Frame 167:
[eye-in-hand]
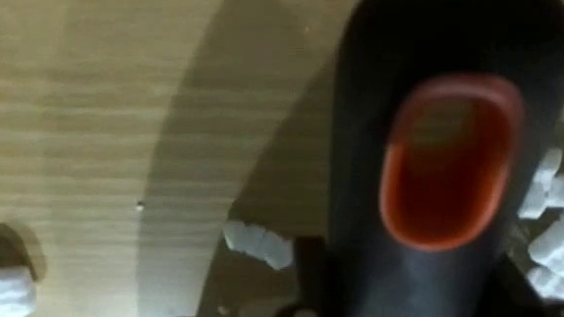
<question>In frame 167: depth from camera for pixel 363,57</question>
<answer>That's 107 mm.</answer>
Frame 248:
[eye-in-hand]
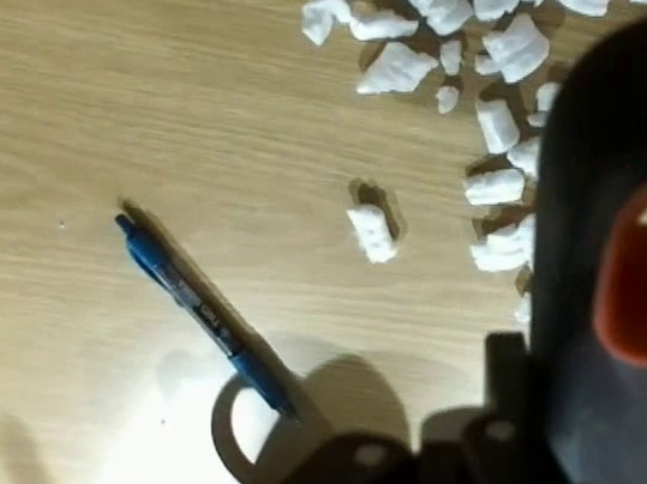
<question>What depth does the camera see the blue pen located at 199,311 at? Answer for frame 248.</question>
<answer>Its depth is about 446 mm.</answer>
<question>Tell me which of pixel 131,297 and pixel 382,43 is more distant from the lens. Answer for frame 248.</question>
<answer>The more distant is pixel 131,297.</answer>
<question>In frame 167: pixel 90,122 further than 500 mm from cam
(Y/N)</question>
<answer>N</answer>
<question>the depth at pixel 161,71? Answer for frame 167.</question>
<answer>Depth: 228 mm.</answer>
